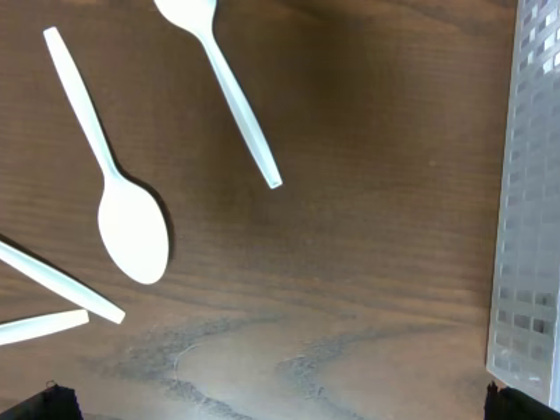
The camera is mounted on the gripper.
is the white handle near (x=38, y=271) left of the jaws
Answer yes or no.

yes

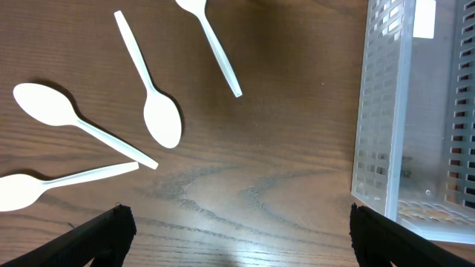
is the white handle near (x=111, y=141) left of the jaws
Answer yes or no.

yes

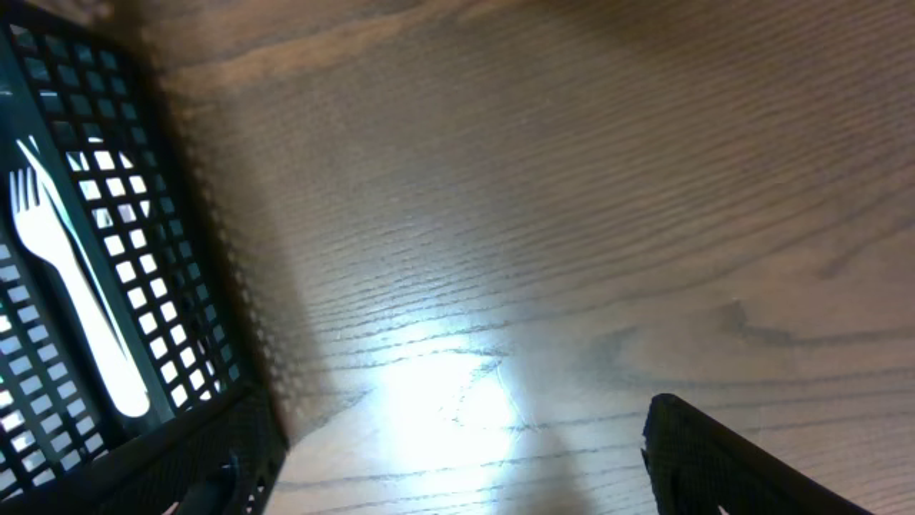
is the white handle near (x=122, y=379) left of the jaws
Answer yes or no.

yes

